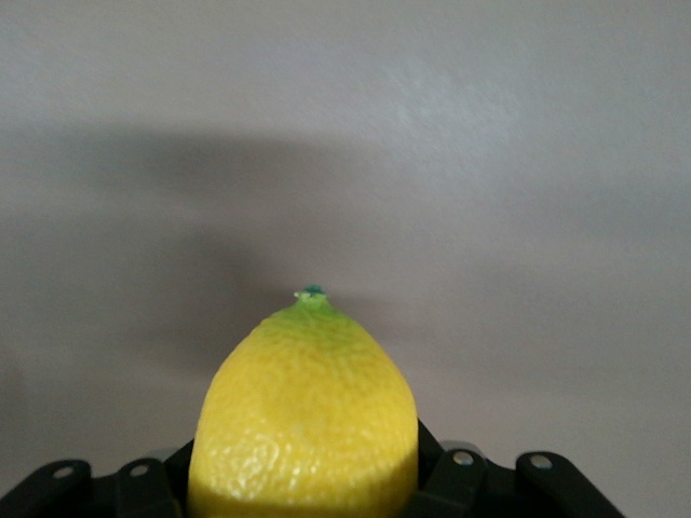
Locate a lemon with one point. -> (307, 409)
